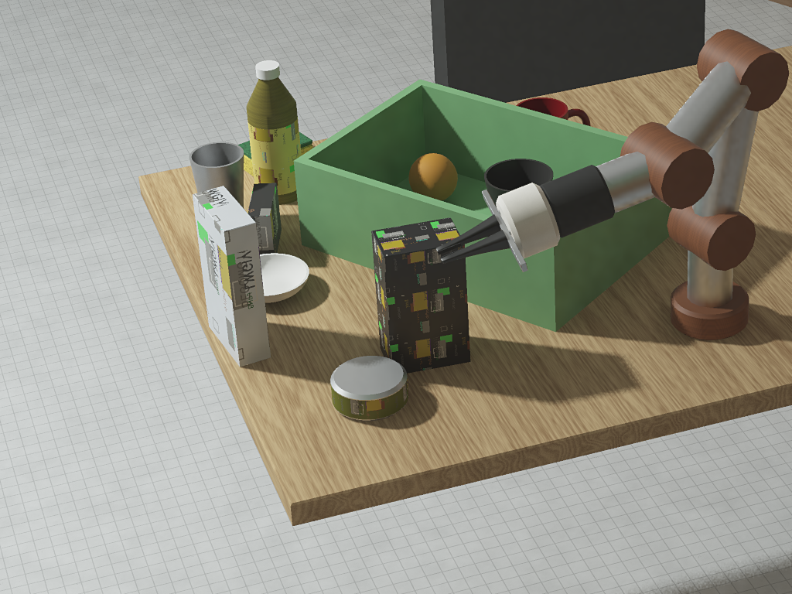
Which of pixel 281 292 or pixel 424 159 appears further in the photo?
pixel 424 159

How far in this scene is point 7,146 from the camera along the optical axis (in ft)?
15.151

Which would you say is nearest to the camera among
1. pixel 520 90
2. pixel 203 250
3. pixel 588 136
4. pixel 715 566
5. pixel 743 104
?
pixel 743 104

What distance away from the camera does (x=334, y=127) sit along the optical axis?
4603 mm

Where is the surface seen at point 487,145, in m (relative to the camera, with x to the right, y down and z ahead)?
(0.118, -0.196, 2.716)

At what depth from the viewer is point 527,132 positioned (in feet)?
8.740

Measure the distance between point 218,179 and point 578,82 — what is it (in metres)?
1.641

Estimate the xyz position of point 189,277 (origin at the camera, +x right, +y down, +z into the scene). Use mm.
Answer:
(-255, -24, 2596)

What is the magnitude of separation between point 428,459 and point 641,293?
402 mm

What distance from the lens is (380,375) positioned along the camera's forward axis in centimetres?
232.5

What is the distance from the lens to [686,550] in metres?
3.306

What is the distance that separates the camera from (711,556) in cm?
328.9

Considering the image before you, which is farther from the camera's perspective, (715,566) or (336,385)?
(715,566)

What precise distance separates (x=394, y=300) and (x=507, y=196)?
22.4 centimetres

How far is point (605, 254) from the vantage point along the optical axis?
2488 mm

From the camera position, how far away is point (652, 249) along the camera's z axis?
2.583 m

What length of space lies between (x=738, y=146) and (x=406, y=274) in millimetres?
389
